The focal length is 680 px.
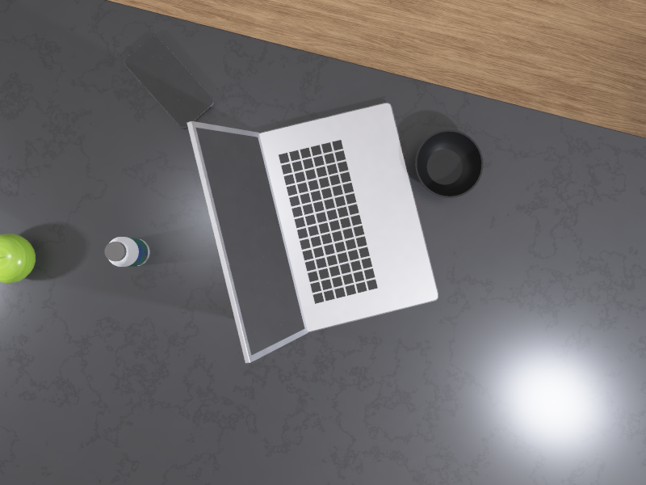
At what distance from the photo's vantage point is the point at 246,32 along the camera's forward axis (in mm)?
2022

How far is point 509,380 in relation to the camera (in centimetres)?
119.1

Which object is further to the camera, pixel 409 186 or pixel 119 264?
pixel 409 186

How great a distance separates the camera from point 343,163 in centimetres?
117.7

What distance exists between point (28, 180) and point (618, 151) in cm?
102.7

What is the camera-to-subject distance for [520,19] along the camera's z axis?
204.9 cm

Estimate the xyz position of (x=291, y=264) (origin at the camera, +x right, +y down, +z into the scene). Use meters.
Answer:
(-0.055, 0.038, 1.170)

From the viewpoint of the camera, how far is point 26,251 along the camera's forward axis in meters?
1.115

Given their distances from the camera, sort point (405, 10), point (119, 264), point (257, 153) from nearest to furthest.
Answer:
point (119, 264), point (257, 153), point (405, 10)

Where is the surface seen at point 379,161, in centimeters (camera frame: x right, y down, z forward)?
(9.8, -14.0, 118.0)

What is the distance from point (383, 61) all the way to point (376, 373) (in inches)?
45.18

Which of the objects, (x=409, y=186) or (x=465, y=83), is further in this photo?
(x=465, y=83)

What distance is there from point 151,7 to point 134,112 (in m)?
0.973

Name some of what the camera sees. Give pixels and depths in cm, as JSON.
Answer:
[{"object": "laptop", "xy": [312, 224], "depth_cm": 117.3}, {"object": "bowl", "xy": [449, 163], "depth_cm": 119.2}, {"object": "bottle", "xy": [127, 251], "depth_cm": 105.9}]

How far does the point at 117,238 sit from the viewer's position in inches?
42.28

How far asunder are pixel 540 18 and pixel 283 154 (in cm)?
125.0

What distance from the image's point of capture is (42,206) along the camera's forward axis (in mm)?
1172

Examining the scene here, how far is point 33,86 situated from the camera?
117.6 centimetres
